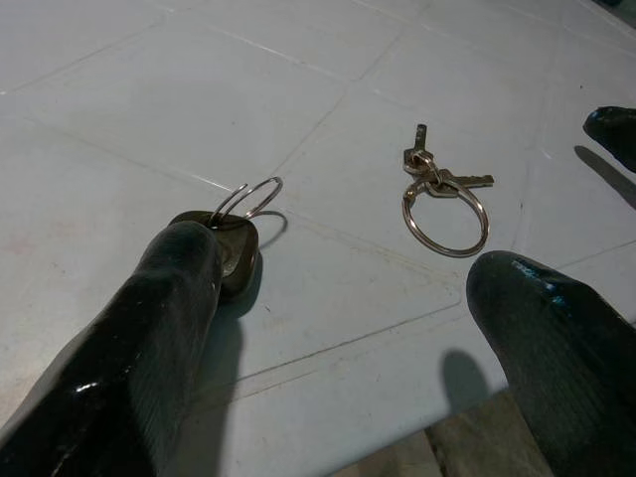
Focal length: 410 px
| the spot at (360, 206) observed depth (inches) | 7 |
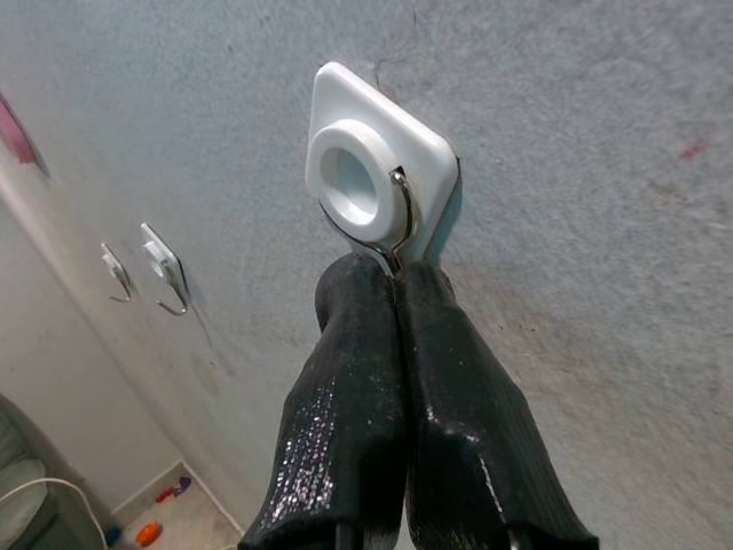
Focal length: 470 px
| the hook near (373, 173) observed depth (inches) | 5 |
